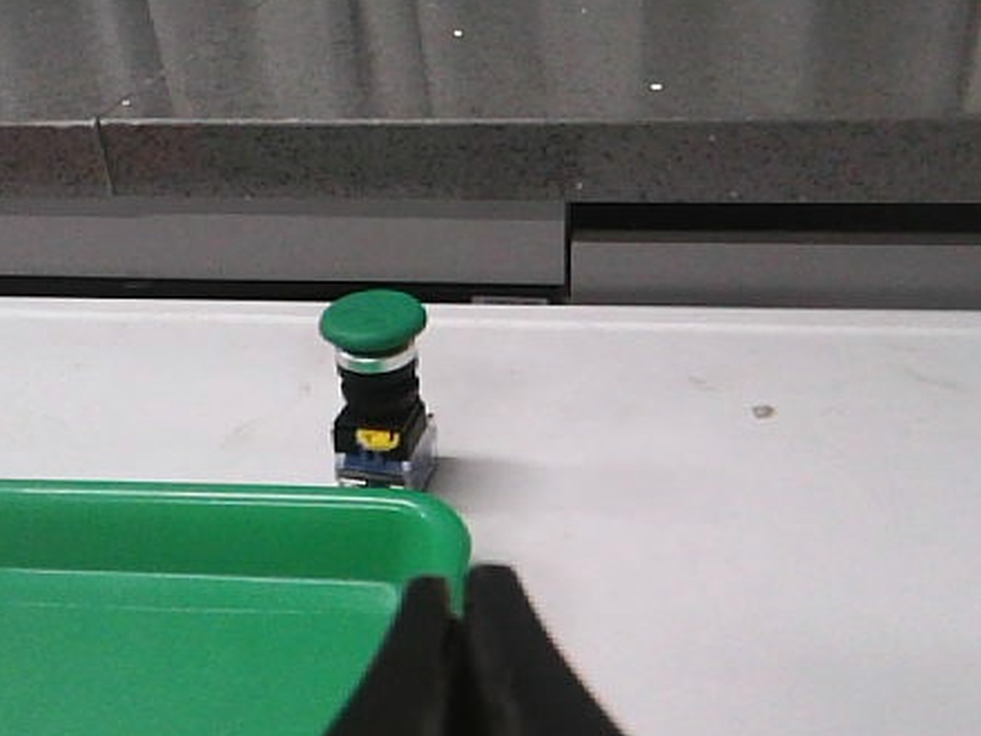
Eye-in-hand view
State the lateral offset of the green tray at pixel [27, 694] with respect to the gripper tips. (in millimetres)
135 left
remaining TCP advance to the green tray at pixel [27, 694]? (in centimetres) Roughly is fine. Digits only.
18
